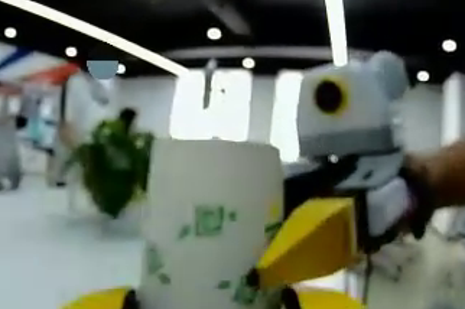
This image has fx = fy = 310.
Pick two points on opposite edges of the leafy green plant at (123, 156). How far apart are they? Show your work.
True span ≈ 22.4 cm
Opposite edges: (86, 187), (151, 134)
Apparent span = √((151 − 86)² + (187 − 134)²) = 84 px
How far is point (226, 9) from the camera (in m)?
3.706
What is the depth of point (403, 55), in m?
3.946
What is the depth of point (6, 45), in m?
4.422
